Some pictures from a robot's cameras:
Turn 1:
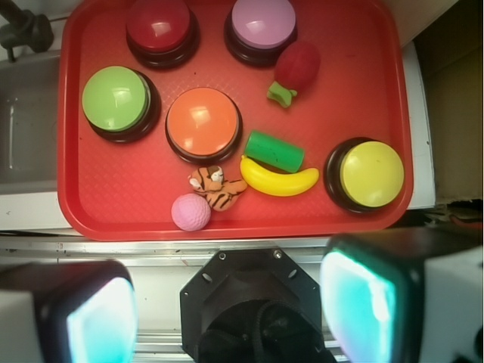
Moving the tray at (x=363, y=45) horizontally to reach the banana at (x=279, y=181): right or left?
left
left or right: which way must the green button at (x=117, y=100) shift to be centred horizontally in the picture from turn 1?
right
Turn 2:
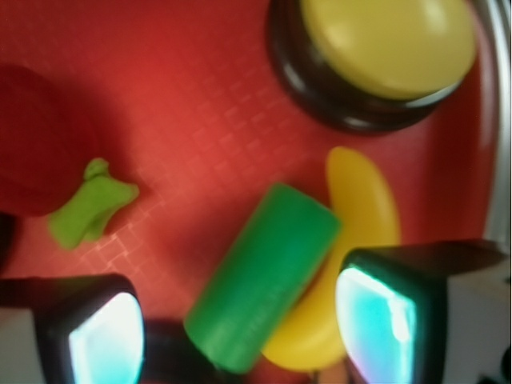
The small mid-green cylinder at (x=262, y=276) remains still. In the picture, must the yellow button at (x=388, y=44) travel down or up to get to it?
down
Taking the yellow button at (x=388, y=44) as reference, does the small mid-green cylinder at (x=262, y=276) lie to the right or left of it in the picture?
left
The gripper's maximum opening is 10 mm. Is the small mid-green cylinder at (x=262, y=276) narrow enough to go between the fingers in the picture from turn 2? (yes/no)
no
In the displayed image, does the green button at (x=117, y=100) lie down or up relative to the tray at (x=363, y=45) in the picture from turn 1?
down
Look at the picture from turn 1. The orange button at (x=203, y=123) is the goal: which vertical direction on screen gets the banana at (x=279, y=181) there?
up
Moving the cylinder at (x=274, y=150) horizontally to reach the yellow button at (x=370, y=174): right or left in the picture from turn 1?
right
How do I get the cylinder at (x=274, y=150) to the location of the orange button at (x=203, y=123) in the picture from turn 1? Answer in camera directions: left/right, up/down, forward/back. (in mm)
75 to the left; 27 up; 7 back
